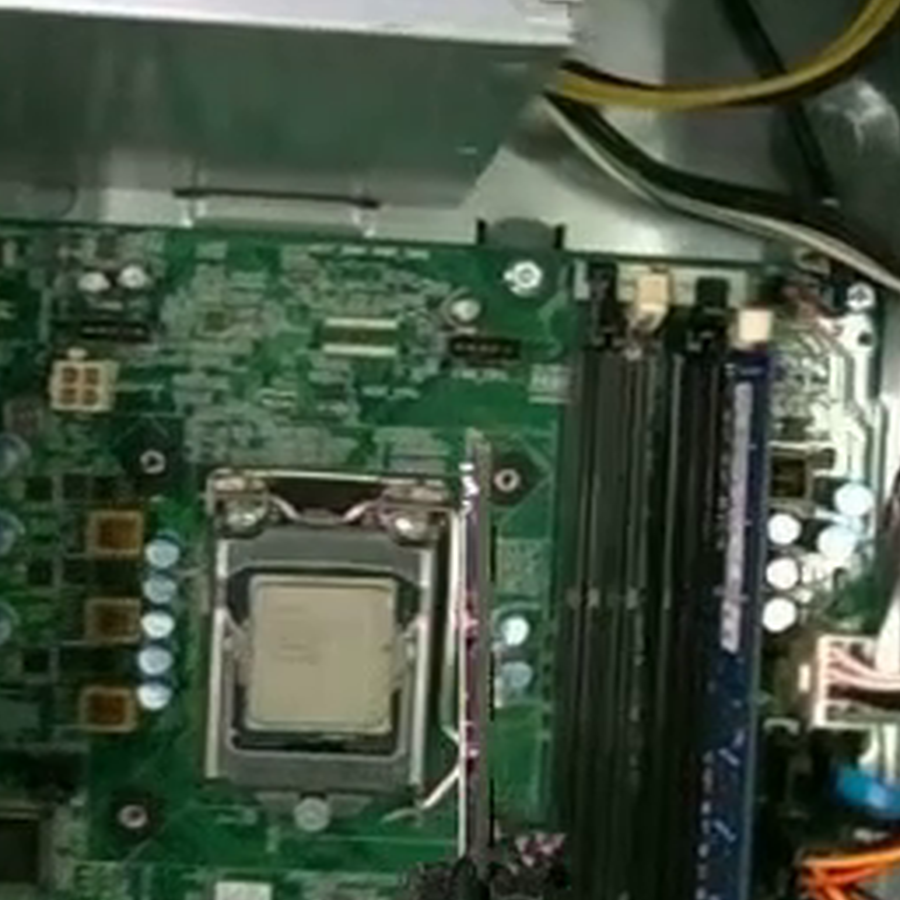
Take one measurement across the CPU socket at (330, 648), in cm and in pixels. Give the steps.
True size ≈ 6.6 cm
Edges: (330, 478), (330, 793)
Size in pixels = 793 - 478 = 315 px
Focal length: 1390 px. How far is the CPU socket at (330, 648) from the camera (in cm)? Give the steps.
Distance from the camera = focal length * true size / size in pixels = 1390 * 6.6 / 315 = 29.1 cm
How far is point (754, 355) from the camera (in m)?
0.279
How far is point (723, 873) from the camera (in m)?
0.276
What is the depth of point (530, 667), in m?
0.296
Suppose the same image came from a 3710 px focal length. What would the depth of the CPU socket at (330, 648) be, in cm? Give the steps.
Distance from the camera = focal length * true size / size in pixels = 3710 * 6.6 / 315 = 77.7 cm
